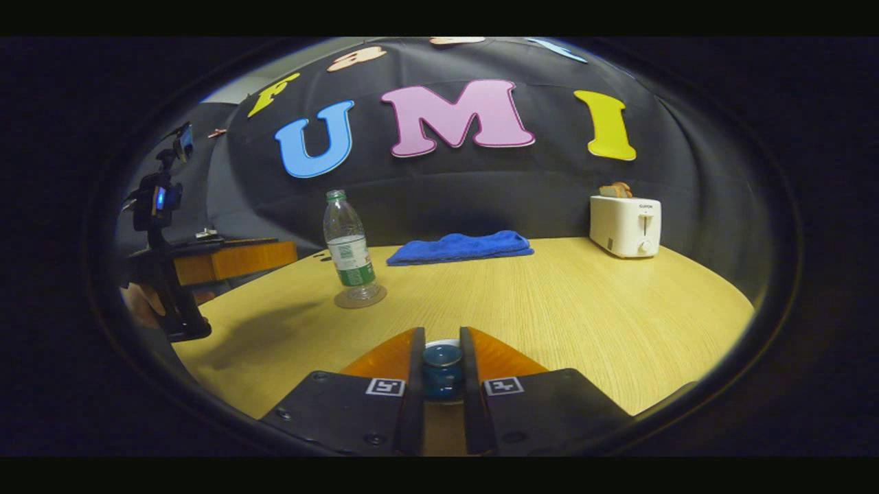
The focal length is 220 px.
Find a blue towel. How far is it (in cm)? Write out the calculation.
Position in the image: (460, 247)
Edge pixels: (394, 253), (528, 240)
Size in pixels = √((528 − 394)² + (253 − 240)²) = 135 px
Physical size ≈ 33.9 cm
Depth = focal length × physical size / size in pixels = 220 × 33.9 / 135 = 55.2 cm
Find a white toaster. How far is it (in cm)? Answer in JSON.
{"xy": [625, 225], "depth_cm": 33.7}
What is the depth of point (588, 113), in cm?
37.9
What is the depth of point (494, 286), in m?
0.364
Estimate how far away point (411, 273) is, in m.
0.473
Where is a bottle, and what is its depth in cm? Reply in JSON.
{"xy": [349, 245], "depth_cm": 32.8}
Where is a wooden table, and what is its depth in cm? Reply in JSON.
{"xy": [584, 315], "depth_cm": 23.4}
